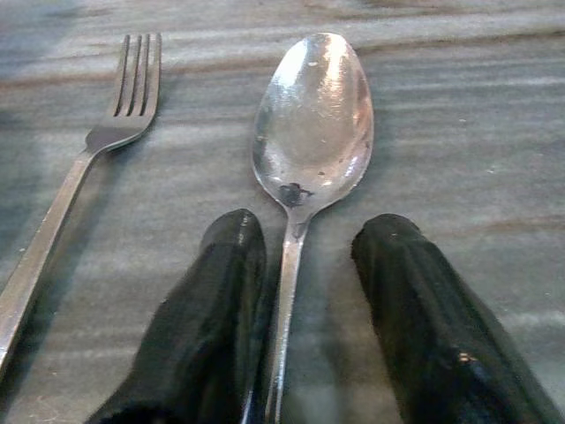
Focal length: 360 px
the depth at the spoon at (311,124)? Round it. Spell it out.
Thirteen centimetres.
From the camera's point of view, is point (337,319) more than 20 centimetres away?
No.
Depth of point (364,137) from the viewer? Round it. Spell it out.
Twelve centimetres.
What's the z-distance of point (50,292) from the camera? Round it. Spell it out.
Ten centimetres.
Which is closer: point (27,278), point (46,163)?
Point (27,278).
